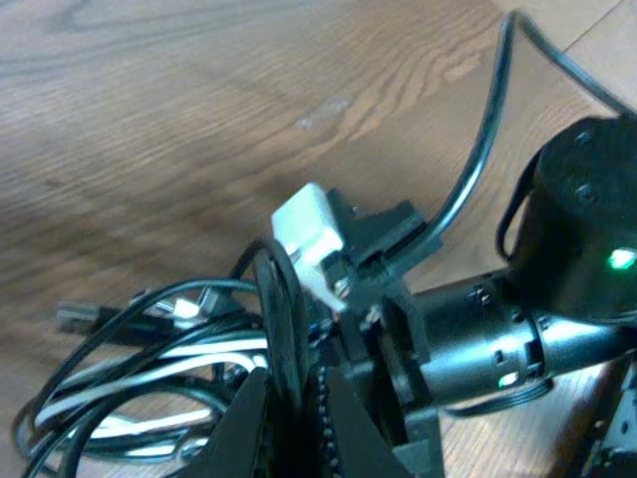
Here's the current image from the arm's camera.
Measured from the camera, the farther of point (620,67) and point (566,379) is point (620,67).
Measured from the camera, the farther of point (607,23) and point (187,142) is point (607,23).
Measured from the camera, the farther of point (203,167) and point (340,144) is point (340,144).
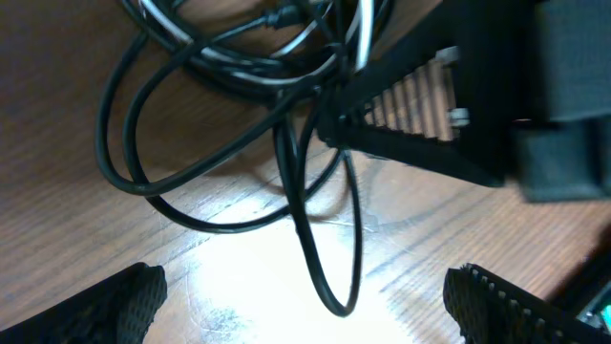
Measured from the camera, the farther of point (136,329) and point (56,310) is point (136,329).
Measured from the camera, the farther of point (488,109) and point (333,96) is point (333,96).
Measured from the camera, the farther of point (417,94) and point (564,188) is point (417,94).
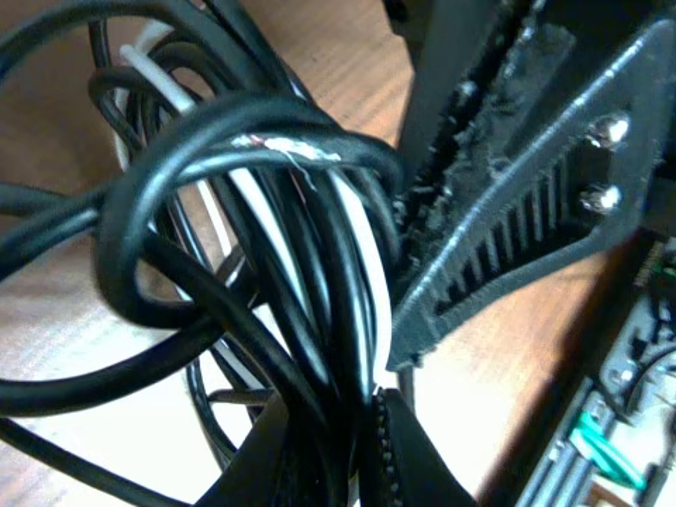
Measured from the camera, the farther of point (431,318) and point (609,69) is point (431,318).
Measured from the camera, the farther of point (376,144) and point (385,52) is point (385,52).
